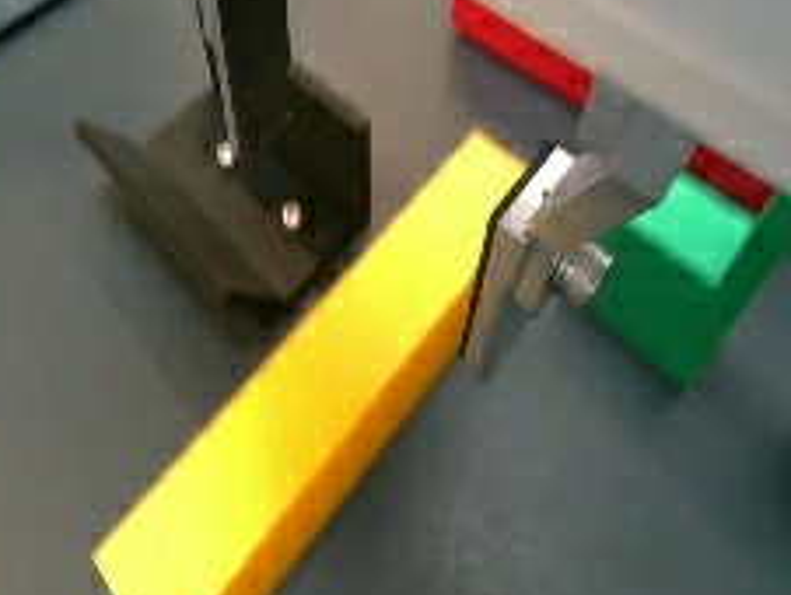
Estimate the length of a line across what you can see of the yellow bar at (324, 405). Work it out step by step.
Actual span ≈ 5.1 cm
Edges: (269, 362), (379, 448)
Span in the image = √((379 - 269)² + (448 - 362)²) = 140 px
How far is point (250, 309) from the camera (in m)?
0.256
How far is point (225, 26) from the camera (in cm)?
15.7
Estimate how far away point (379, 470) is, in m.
0.219
